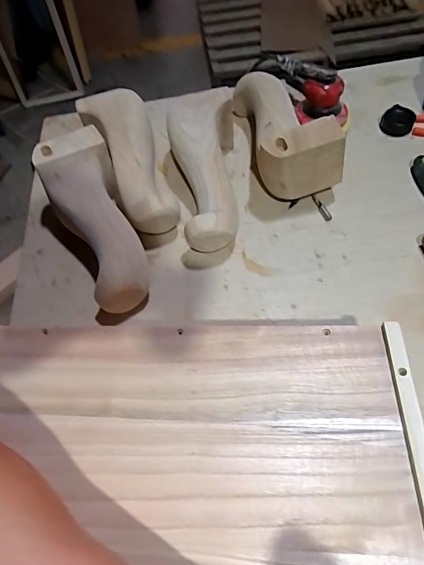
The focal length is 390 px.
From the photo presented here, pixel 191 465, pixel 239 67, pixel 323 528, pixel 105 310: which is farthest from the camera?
pixel 239 67

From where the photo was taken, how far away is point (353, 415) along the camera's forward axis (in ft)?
1.227

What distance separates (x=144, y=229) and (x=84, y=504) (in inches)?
16.27

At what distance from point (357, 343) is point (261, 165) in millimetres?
338

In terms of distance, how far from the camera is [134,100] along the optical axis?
724mm

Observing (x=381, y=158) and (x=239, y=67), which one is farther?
(x=239, y=67)

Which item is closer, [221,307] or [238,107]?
[221,307]

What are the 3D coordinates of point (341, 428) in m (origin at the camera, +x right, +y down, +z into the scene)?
(0.123, 0.138, 0.369)

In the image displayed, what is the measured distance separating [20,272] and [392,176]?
68.7cm

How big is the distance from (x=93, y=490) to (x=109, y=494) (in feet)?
0.053

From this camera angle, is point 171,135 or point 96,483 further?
point 171,135

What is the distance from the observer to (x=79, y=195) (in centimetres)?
61.4

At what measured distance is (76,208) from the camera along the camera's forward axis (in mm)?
607

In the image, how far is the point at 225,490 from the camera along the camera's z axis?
1.145 feet

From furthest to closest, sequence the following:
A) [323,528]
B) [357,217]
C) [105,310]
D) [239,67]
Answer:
[239,67] > [357,217] > [105,310] > [323,528]

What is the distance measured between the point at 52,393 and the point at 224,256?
0.329m

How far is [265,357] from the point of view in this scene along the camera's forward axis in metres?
0.411

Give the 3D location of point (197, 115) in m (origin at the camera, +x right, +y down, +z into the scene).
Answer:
(-0.025, -0.290, 0.670)

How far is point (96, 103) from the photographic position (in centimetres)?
73.1

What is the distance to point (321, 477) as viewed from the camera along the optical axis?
34.8 cm

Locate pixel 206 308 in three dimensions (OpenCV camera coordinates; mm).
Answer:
(-8, 39, 585)

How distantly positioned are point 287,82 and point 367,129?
0.194 metres

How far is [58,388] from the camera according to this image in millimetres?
420
